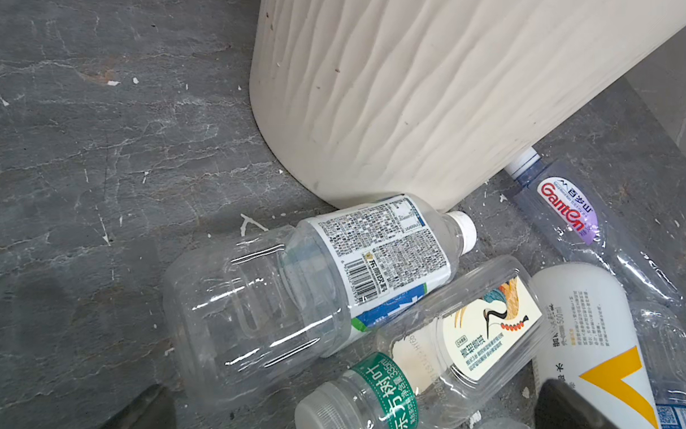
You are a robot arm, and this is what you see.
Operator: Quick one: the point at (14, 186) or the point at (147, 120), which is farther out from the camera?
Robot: the point at (147, 120)
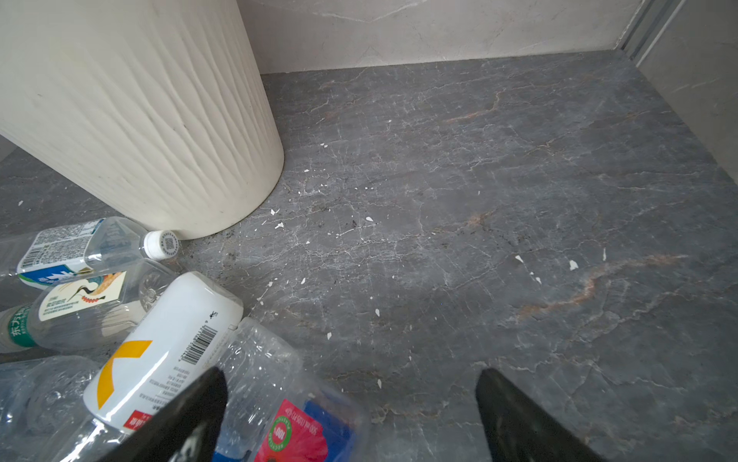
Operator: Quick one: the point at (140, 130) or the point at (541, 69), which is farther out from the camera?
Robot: the point at (541, 69)
